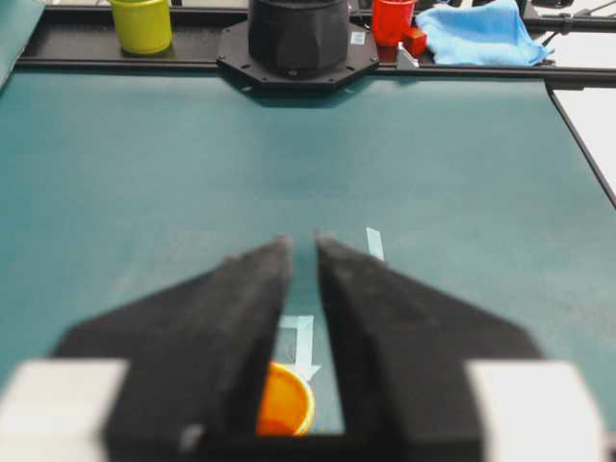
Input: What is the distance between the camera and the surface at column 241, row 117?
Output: 68.6 centimeters
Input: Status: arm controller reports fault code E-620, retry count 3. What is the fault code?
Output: The fault code is E-620.
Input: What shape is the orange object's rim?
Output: Its rim is round.
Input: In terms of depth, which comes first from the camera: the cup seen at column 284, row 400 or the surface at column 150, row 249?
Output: the cup seen at column 284, row 400
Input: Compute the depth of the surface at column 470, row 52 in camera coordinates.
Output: 82.4 centimeters
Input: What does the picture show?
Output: A gripper is positioned over an orange round container on a green-grey table, with a few colourful items and a black base along the far edge.
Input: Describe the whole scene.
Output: A dark, blurry gripper reaches over a green-grey tabletop, with an orange round container between its fingers. At the far edge of the table are a yellow container, a black mounted base, a red container and a crumpled light blue cloth. Pieces of pale tape are stuck to the table.
